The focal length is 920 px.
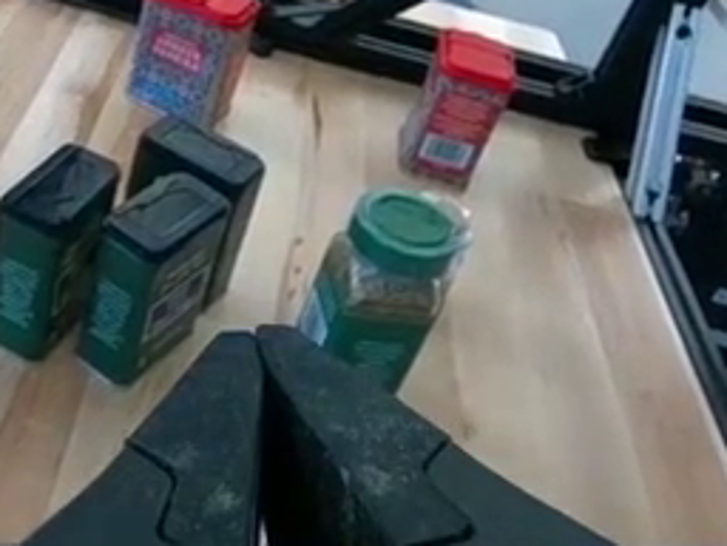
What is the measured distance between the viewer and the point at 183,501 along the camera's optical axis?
0.064 meters

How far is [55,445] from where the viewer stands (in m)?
0.375

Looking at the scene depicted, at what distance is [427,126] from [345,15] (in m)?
0.145

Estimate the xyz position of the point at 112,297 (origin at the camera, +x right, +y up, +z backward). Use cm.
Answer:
(-10.7, -1.1, -38.2)

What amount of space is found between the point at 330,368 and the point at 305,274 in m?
0.422

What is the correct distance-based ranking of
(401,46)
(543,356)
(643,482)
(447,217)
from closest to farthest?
(447,217) < (643,482) < (543,356) < (401,46)

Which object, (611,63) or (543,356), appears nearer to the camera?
(543,356)

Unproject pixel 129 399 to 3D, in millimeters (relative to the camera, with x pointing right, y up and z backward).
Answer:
(-105, -57, -406)

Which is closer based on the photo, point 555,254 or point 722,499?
point 722,499

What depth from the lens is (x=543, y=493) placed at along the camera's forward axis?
1.495 ft

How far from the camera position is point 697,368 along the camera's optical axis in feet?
1.863

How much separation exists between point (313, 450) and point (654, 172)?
2.129ft

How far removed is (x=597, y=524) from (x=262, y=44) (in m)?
0.426

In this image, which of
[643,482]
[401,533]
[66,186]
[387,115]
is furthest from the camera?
[387,115]

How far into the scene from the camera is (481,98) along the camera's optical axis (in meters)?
0.591

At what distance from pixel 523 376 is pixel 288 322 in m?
0.127

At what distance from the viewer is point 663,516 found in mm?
471

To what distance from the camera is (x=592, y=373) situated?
1.753 feet

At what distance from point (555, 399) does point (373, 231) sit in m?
0.180

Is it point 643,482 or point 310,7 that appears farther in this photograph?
point 310,7

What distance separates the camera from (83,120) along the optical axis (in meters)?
0.558

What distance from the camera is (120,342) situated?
0.394 m

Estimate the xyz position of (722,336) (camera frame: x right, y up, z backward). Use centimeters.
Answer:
(30.3, -5.3, -88.9)
